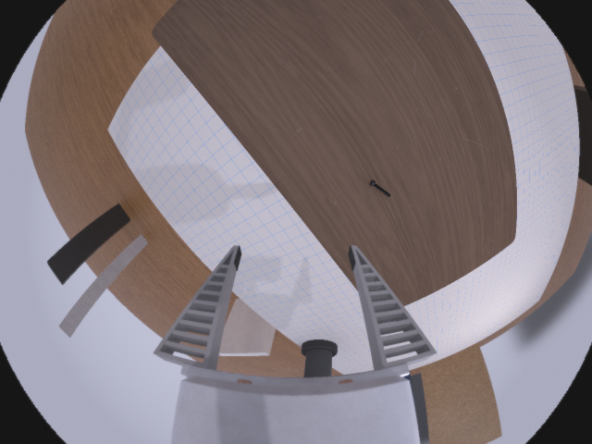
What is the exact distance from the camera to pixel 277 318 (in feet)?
1.231

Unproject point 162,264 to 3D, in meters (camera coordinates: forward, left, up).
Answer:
(1.604, 1.301, -0.410)

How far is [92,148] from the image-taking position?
1042mm

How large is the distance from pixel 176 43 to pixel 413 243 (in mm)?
415

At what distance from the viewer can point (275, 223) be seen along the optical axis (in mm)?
257

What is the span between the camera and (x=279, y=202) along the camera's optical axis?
24.1 centimetres

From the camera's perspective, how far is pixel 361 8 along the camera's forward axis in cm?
11.1

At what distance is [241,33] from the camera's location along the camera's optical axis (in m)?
0.140

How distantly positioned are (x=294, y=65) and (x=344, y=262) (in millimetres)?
257

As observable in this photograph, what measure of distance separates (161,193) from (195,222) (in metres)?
0.074

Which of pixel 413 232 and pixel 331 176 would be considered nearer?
pixel 331 176

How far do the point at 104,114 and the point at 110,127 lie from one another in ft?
5.118

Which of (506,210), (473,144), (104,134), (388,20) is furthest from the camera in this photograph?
(104,134)

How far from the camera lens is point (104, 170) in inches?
45.19

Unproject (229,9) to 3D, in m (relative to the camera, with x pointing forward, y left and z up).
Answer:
(0.121, 0.074, 0.238)

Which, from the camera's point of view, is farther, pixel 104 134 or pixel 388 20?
pixel 104 134

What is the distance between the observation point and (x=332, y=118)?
0.183 m
